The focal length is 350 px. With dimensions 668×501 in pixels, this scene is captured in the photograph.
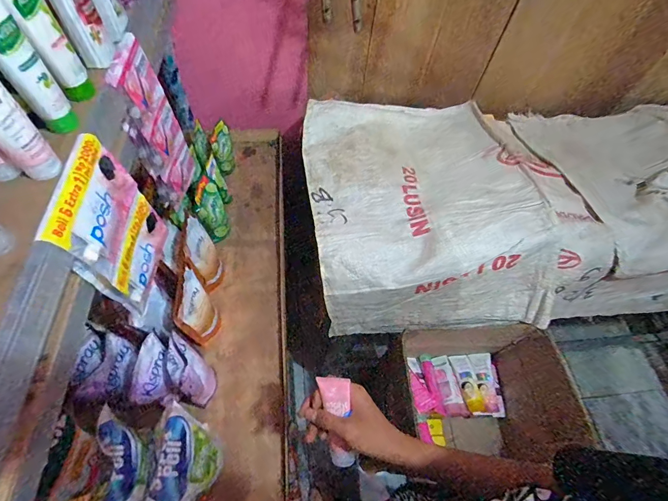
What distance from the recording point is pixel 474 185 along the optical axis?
80.4 centimetres

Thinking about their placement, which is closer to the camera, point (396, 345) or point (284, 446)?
point (284, 446)

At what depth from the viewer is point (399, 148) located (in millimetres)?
843

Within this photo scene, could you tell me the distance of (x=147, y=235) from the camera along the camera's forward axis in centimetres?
45.1

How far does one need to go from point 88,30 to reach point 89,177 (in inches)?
11.35

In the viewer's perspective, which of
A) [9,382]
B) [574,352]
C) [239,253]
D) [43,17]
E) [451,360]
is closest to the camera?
[9,382]

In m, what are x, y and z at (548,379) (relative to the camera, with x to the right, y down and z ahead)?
(0.620, 0.373, 1.004)

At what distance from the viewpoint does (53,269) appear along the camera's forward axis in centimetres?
29.9

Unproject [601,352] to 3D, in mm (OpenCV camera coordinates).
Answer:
(1253, 481, 1628)

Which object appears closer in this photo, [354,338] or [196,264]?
[196,264]

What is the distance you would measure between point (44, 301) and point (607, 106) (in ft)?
5.84

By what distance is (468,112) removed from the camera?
3.079ft

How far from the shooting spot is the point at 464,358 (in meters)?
1.01

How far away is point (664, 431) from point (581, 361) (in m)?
0.38

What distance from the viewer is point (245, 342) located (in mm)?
768

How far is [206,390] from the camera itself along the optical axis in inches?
25.37

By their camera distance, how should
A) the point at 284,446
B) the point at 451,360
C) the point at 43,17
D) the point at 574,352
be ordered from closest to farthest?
the point at 43,17 → the point at 284,446 → the point at 451,360 → the point at 574,352

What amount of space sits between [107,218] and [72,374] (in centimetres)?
36.7

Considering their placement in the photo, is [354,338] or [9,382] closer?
[9,382]

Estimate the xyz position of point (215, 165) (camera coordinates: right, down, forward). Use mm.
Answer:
(-293, -210, 855)

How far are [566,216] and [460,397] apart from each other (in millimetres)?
540

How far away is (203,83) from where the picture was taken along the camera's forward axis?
2.996 ft

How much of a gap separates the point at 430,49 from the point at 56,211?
1.00 metres
